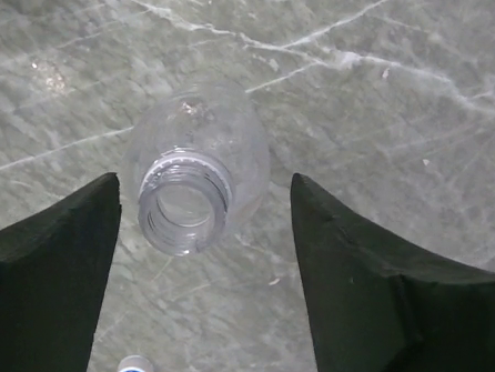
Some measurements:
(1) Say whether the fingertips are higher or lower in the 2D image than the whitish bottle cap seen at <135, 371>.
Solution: Higher.
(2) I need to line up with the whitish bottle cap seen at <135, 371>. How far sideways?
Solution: 6.3 centimetres to the left.
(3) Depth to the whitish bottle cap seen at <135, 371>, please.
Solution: About 35.7 centimetres.
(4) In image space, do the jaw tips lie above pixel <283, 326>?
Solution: Yes.
